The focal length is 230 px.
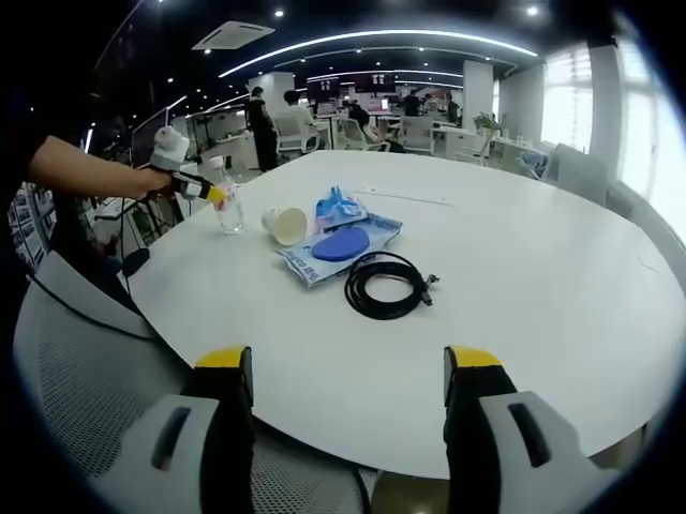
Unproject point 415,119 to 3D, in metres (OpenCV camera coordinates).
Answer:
(0.945, -1.833, 2.632)

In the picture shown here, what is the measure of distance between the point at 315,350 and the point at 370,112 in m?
3.482

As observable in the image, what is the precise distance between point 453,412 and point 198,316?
342 millimetres

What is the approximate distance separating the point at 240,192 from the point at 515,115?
5597mm

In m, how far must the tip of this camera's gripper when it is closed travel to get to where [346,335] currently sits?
0.135

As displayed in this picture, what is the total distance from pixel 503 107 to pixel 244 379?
20.424ft

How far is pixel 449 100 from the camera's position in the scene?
4.210 m

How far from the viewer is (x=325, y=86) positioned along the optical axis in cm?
290.5

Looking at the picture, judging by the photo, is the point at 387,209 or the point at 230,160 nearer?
the point at 387,209

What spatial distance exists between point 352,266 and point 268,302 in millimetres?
137

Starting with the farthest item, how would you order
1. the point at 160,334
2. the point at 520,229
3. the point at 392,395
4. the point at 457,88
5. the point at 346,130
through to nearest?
1. the point at 457,88
2. the point at 346,130
3. the point at 520,229
4. the point at 160,334
5. the point at 392,395

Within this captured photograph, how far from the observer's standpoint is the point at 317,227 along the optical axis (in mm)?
466

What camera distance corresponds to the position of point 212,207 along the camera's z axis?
0.635m

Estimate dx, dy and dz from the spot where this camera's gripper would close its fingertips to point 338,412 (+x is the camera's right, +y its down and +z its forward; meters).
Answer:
(-0.019, 0.099, 0.050)

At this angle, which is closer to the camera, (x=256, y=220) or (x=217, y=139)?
(x=256, y=220)

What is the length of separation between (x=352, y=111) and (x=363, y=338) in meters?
2.474

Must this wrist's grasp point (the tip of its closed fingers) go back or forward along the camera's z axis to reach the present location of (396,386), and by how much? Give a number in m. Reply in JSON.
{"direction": "forward", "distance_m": 0.070}

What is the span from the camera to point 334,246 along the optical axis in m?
0.385

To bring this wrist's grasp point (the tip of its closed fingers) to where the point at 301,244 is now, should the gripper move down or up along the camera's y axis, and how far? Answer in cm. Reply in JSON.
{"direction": "up", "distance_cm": 6.9}

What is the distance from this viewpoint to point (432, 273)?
1.098 ft

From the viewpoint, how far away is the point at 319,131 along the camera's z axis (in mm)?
3388

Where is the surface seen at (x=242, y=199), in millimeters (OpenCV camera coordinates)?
(-332, -168, 656)

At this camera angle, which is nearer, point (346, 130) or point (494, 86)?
point (346, 130)

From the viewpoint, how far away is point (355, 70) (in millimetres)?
4346

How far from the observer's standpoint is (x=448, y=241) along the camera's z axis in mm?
405

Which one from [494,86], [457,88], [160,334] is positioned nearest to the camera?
[160,334]

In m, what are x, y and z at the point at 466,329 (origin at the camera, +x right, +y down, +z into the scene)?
(0.151, 0.097, 0.244)
